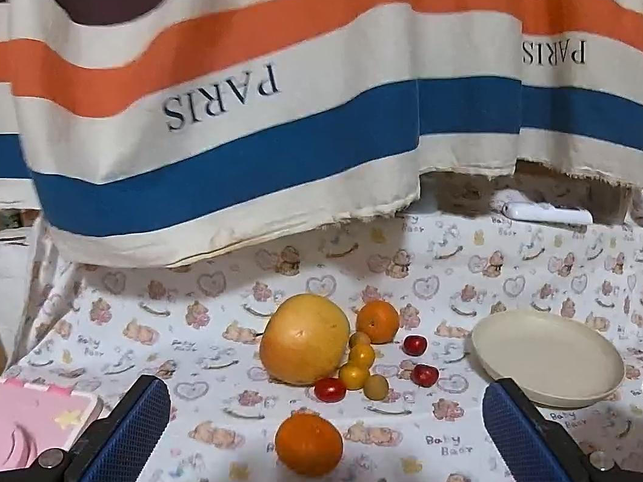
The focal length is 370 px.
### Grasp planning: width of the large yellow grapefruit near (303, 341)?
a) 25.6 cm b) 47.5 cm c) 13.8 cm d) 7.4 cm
d

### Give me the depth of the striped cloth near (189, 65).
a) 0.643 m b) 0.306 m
b

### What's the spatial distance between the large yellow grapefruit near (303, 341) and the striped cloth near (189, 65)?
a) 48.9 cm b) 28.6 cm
b

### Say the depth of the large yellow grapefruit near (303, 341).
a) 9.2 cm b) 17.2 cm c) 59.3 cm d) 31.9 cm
d

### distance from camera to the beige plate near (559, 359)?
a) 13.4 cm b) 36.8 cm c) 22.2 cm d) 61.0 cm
b

